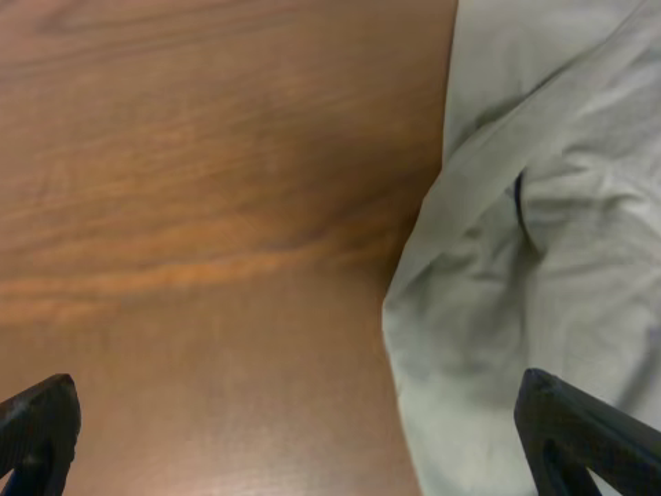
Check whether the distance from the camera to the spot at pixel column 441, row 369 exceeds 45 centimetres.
no
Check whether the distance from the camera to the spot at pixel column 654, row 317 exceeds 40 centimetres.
no
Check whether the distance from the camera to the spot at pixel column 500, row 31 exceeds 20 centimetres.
yes
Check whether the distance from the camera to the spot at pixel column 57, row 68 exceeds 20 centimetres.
yes
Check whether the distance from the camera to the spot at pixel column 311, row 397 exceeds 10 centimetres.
yes
